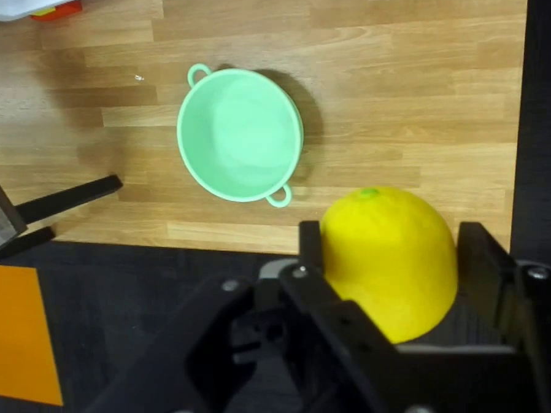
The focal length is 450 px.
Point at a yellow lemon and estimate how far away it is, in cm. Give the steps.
Pixel: (388, 246)
Edge pixels: (333, 204), (449, 307)
Size in pixels = √((449 - 333)² + (307 - 204)²) = 155 px
True size ≈ 5.5 cm
Depth = focal length × true size / size in pixels = 450 × 5.5 / 155 = 16.0 cm
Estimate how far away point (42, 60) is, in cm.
64.0
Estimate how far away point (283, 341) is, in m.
0.120
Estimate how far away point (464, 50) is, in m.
0.495
